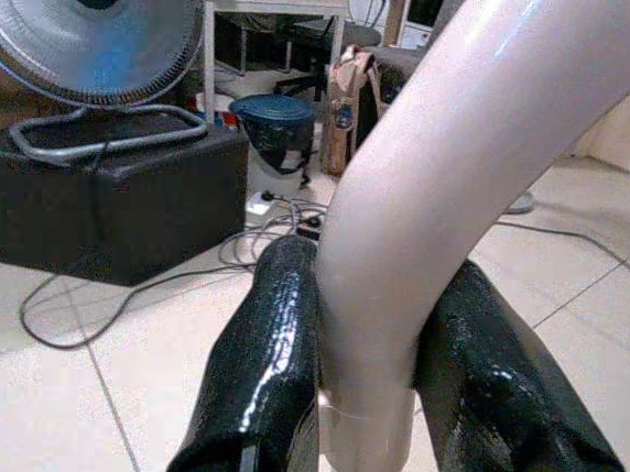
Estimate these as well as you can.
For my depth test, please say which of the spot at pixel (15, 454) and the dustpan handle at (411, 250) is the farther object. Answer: spot at pixel (15, 454)
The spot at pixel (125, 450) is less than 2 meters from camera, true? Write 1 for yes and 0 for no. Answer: 1
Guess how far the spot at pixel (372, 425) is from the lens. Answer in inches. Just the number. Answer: 3.5
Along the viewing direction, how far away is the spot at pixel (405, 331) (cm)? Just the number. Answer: 7.2
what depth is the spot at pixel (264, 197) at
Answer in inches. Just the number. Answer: 51.7
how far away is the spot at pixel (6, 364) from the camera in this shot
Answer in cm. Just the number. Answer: 80.7
